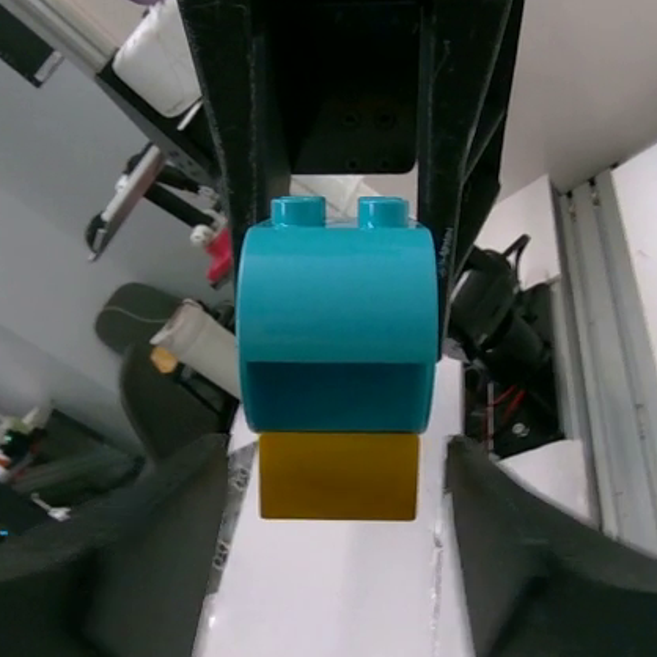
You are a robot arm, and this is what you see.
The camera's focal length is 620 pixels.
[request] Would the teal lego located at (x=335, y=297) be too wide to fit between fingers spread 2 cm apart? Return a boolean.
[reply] True
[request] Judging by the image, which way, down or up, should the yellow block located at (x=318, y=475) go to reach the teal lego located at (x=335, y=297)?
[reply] up
